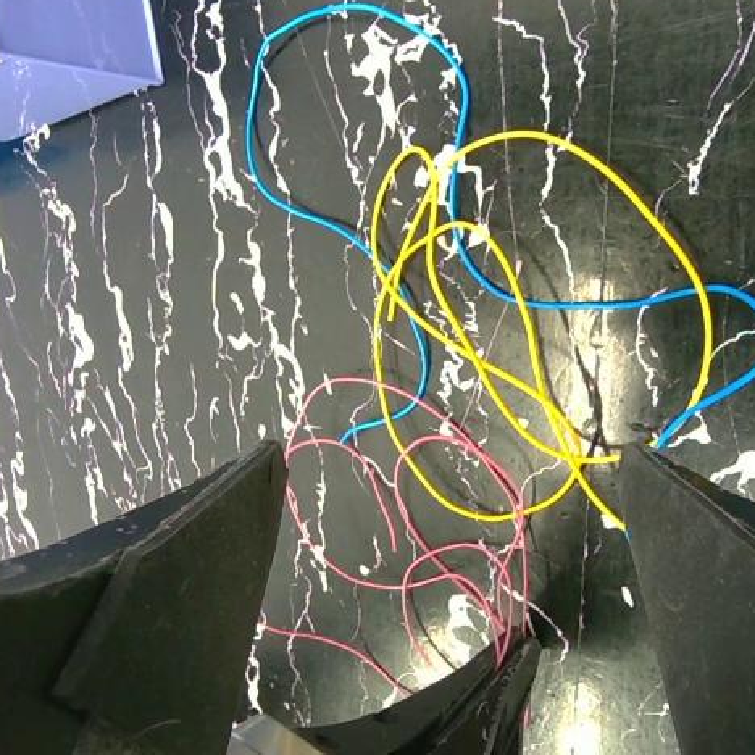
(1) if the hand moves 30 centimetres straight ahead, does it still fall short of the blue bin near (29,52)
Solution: No.
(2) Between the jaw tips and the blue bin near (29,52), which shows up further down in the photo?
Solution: The jaw tips.
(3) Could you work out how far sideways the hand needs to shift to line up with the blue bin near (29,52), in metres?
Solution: Left: 0.178 metres.
